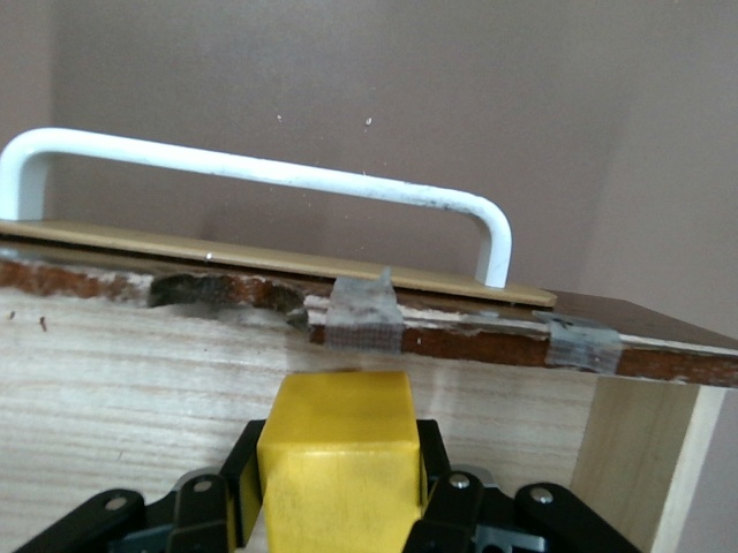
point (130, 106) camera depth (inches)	10.4
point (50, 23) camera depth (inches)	9.9
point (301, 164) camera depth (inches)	11.1
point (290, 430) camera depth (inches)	5.5
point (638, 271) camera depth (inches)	12.5
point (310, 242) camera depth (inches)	11.6
